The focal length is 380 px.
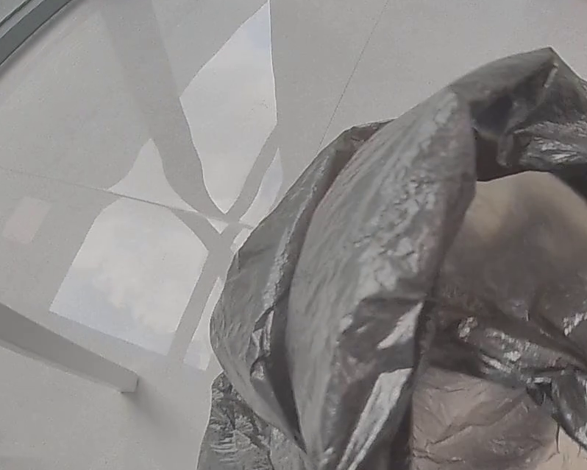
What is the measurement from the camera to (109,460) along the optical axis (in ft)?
1.34

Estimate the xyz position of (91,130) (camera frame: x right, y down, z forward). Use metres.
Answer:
(-0.394, -0.210, 0.714)

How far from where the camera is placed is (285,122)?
0.68 m

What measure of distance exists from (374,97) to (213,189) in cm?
34.8

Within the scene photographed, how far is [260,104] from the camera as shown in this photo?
710 millimetres

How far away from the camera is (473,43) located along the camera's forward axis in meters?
0.82

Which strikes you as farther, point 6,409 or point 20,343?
point 6,409

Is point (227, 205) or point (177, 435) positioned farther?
point (227, 205)

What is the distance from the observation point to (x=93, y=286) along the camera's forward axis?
1.773 ft

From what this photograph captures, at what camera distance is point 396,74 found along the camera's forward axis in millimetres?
746

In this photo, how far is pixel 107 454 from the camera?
41.3 cm

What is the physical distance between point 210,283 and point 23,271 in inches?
13.02

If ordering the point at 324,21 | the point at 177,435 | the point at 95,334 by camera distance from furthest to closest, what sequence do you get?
the point at 324,21, the point at 95,334, the point at 177,435

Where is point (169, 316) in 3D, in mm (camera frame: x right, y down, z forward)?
(-171, 107, 507)

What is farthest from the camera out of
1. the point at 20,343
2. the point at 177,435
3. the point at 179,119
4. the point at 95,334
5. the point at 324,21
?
the point at 324,21

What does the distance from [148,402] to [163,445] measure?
0.06 m

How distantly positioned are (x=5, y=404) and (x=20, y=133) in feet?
1.83

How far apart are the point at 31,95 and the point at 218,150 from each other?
1.792ft

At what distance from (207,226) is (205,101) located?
0.29 metres

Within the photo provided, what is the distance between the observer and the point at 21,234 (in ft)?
1.98

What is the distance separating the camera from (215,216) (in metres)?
0.59

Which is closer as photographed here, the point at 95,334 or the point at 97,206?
the point at 95,334

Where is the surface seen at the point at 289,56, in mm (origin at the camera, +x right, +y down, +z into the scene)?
(-15, -377, 788)
